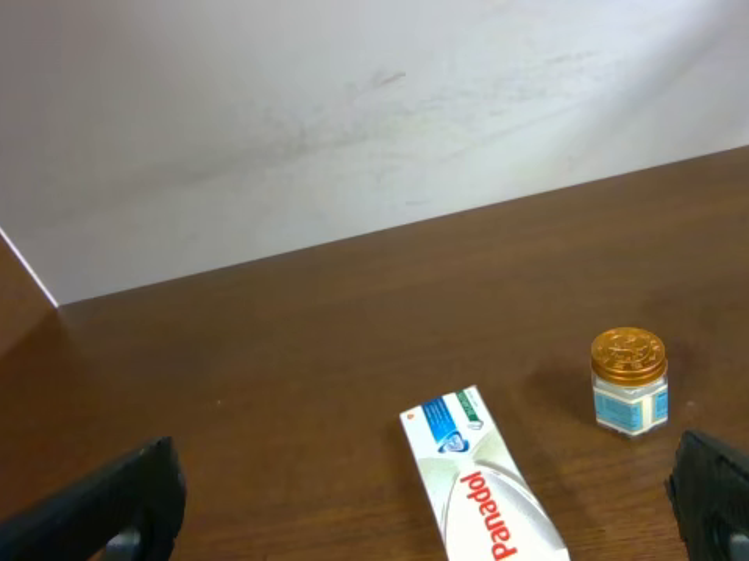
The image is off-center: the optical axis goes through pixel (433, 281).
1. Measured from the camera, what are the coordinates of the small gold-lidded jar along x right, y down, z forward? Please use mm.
(107, 37, 278)
